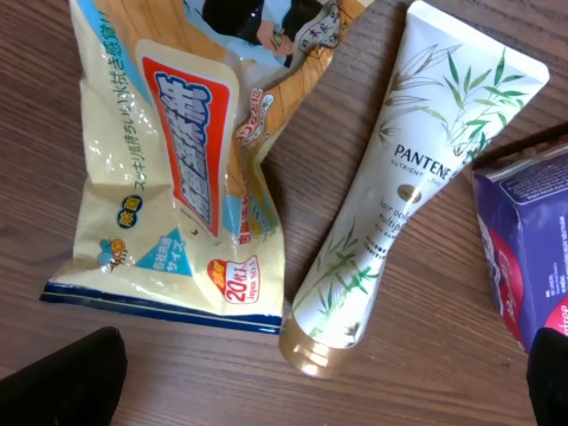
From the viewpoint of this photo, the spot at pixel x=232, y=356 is 0.295 meters away.
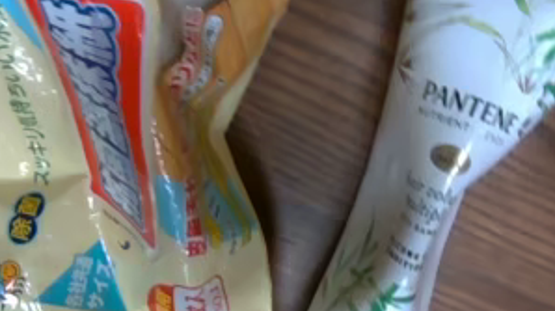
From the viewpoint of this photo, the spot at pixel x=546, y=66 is 0.175 meters away.
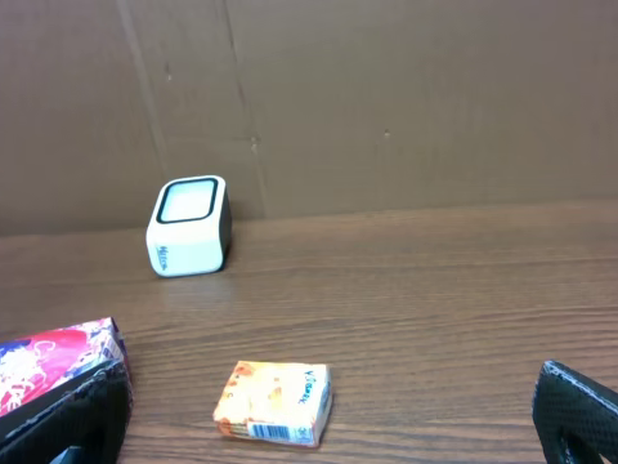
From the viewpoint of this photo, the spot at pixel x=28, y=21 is 0.580 meters away.
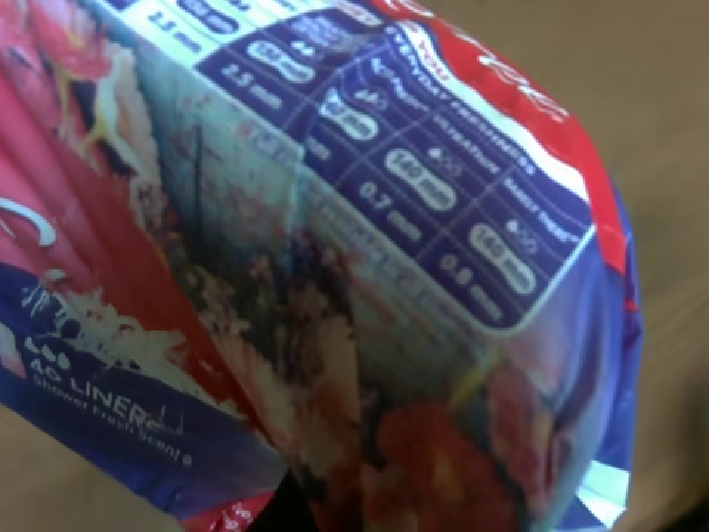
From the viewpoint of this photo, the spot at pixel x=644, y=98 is 0.554 meters away.
